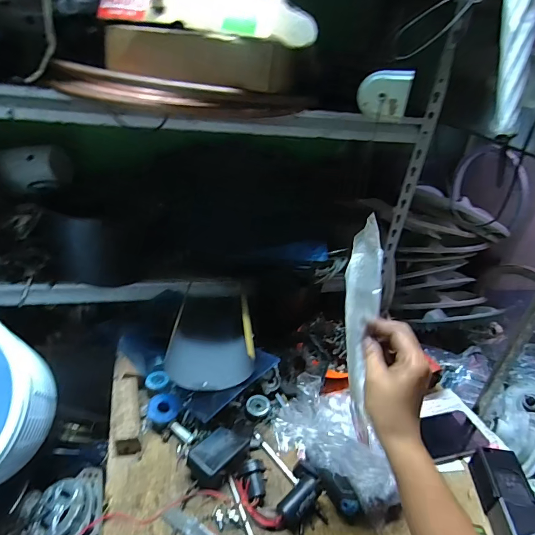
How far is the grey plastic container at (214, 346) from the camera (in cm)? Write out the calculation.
Opposite edges: (209, 296), (209, 391)
True span: about 17.2 cm
Apparent span = 391 - 296 = 95 px
Focal length: about 380 px
Distance from the camera = focal length * true span / apparent span = 380 * 17.2 / 95 = 68.8 cm
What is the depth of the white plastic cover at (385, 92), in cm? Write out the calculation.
Opposite edges: (356, 95), (409, 95)
True span: about 9.4 cm
Apparent span = 409 - 356 = 53 px
Distance from the camera = focal length * true span / apparent span = 380 * 9.4 / 53 = 67.4 cm
